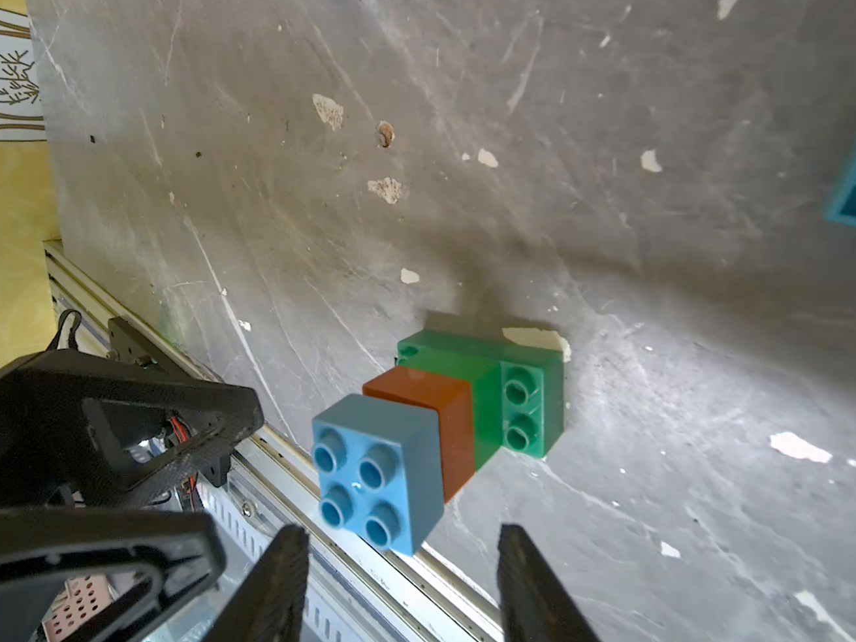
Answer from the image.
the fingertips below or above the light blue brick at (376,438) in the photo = Below.
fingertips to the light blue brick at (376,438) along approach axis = 2.6 cm.
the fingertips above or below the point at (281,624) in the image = Above.
